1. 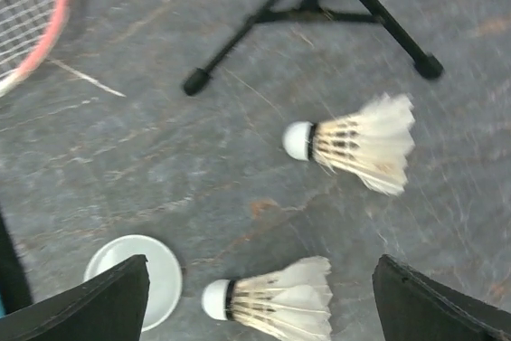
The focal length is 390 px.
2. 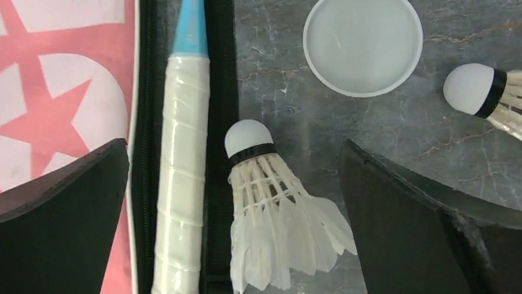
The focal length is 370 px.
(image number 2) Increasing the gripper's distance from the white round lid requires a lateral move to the left.
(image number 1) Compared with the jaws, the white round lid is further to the left in the image.
